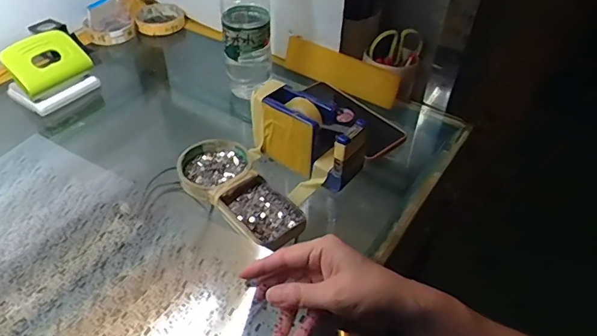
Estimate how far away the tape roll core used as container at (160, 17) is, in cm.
82.8
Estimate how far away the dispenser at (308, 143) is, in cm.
52.7
